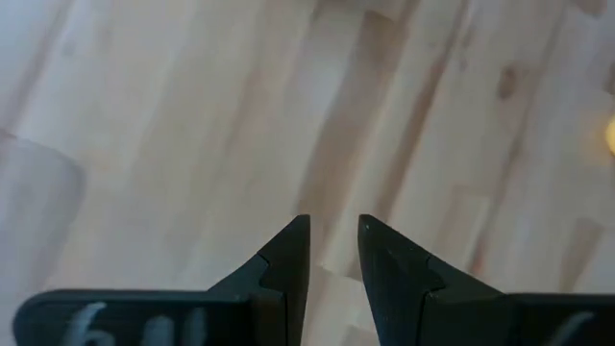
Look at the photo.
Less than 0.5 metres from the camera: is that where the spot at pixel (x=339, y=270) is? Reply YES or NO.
YES

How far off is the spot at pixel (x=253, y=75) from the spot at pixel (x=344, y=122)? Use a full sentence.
The straight-line distance between the spot at pixel (x=344, y=122) and the spot at pixel (x=253, y=75) is 0.089 metres.

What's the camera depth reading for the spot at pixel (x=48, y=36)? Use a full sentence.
The spot at pixel (x=48, y=36) is at a depth of 0.244 metres.

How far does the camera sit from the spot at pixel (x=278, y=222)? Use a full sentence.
The spot at pixel (x=278, y=222) has a depth from the camera of 0.269 metres.

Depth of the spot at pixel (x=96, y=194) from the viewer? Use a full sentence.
The z-distance from the camera to the spot at pixel (x=96, y=194) is 0.249 metres.

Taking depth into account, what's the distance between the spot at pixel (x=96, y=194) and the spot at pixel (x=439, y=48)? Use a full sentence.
Measured point to point, the spot at pixel (x=96, y=194) and the spot at pixel (x=439, y=48) are 0.325 metres apart.

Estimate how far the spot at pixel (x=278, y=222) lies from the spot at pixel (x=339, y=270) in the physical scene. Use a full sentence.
The distance from the spot at pixel (x=339, y=270) to the spot at pixel (x=278, y=222) is 0.070 metres.

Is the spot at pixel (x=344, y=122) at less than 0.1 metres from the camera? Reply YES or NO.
NO

